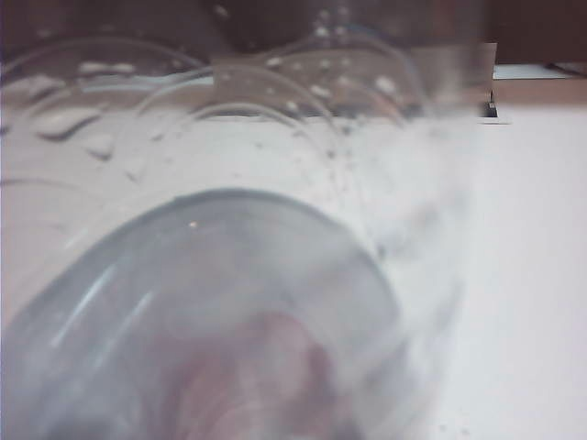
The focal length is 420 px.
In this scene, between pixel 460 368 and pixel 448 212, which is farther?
pixel 448 212

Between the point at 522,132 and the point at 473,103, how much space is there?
0.10 meters

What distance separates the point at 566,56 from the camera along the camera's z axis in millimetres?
496

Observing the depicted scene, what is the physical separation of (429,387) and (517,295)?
0.08 meters

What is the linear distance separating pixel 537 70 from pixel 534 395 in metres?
0.51

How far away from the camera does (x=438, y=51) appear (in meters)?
0.49

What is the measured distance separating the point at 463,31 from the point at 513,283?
366 mm

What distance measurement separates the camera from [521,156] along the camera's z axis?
13.92 inches

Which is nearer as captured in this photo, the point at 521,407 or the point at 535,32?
the point at 521,407

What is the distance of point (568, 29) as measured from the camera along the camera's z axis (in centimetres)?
47.4

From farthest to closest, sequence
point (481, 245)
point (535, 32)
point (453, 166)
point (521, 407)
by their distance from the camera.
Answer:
1. point (535, 32)
2. point (453, 166)
3. point (481, 245)
4. point (521, 407)

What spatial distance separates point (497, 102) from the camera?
469mm

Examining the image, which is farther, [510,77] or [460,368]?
[510,77]

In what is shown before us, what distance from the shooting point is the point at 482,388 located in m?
0.18

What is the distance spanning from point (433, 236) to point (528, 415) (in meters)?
0.13

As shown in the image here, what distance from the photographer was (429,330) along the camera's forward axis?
0.21m

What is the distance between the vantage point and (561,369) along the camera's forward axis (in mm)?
181

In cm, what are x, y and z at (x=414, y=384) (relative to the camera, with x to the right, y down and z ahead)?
(5.1, 7.3, 18.5)

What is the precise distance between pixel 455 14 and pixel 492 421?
0.45 m

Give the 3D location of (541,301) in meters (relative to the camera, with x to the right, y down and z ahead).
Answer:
(0.125, 0.042, 0.216)

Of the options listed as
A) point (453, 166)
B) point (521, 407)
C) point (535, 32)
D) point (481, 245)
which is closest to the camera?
point (521, 407)

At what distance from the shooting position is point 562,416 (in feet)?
0.54

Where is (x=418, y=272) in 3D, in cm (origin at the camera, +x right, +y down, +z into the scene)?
(7.0, 3.2, 24.5)
